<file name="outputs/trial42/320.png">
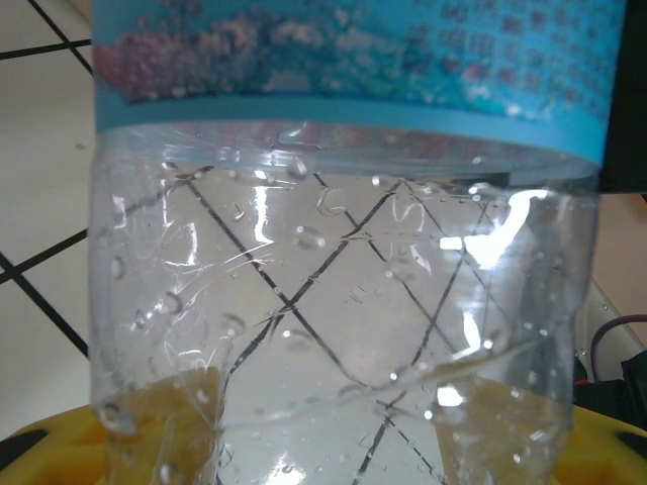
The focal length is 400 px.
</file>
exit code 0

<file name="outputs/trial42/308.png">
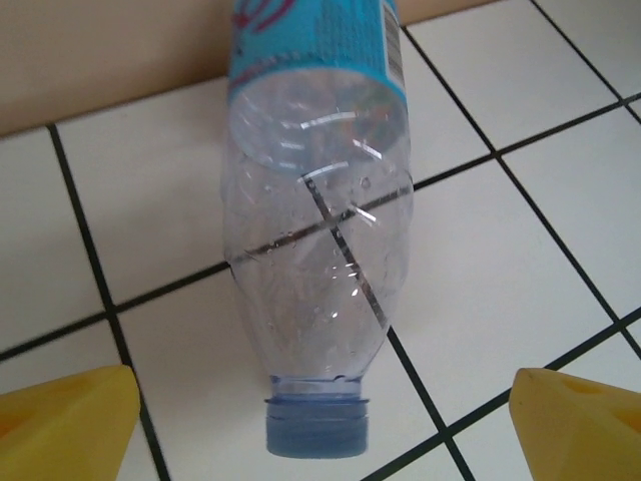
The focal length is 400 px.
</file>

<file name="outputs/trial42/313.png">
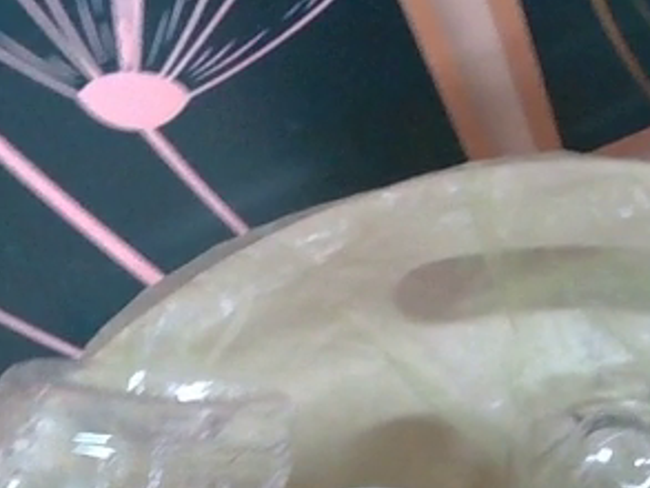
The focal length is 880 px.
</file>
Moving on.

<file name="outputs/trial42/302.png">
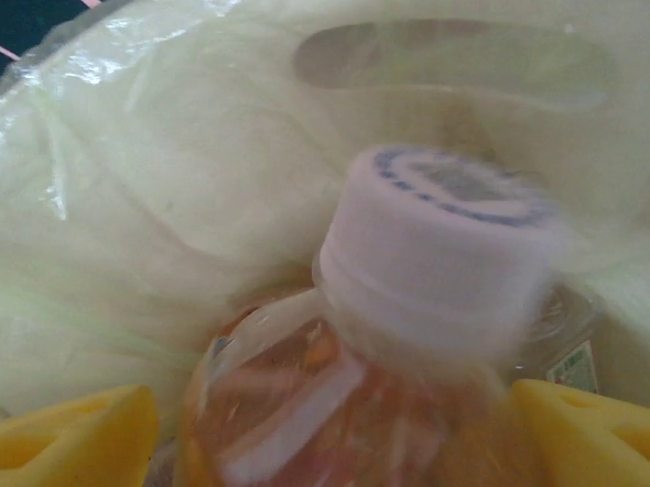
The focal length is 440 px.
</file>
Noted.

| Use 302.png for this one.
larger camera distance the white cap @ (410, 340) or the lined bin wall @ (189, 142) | the lined bin wall |
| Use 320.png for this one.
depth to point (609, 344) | 576 mm |
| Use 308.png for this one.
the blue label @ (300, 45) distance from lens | 127 mm |
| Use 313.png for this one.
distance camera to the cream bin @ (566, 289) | 220 mm |
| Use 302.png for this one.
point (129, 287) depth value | 160 mm |
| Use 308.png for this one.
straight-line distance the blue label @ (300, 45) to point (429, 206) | 99 mm |
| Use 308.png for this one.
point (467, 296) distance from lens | 177 mm |
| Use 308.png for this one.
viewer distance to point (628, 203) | 207 mm |
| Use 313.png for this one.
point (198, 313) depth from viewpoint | 214 mm |
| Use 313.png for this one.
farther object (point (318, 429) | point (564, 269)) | point (318, 429) |
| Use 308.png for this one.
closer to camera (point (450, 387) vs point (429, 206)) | point (450, 387) |
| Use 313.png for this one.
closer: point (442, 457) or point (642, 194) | point (642, 194) |
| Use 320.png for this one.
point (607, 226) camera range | 564 mm |
